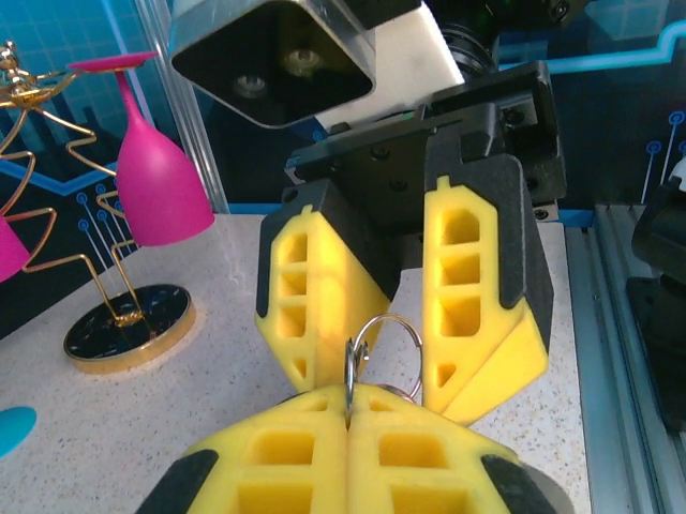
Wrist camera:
Query: The spot at pixel [18, 164] further away than the spot at pixel [222, 362]?
1) No 2) Yes
Result: 2
Query: Give an estimate of the distance between the spot at pixel [313, 49] and the spot at pixel [222, 362].
1) 42 centimeters 2) 21 centimeters 3) 29 centimeters 4) 15 centimeters
Result: 1
Query: I need to know which is nearer the camera, the spot at pixel [443, 136] or the spot at pixel [313, 49].
1) the spot at pixel [313, 49] 2) the spot at pixel [443, 136]
Result: 1
Query: Find the depth of the spot at pixel [411, 28].
1) 7 centimeters 2) 4 centimeters 3) 12 centimeters 4) 2 centimeters
Result: 3
Query: How far does the spot at pixel [551, 387] lie from the point of view of this shot?
1) 36 centimeters 2) 95 centimeters 3) 59 centimeters 4) 22 centimeters
Result: 1
Query: Check whether the distance from the camera to the spot at pixel [581, 28] is below 100 centimeters.
1) Yes 2) No
Result: 1
Query: How far apart, point to point, are the spot at pixel [551, 387] and the spot at pixel [443, 136]?
1) 32 centimeters 2) 23 centimeters
Result: 1
